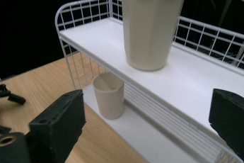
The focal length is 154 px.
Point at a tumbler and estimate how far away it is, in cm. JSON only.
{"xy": [150, 32], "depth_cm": 20.9}
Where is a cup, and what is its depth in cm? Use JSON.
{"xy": [109, 95], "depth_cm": 33.1}
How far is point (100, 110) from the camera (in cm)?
38.3
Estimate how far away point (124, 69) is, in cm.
25.4
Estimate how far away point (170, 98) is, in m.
0.21
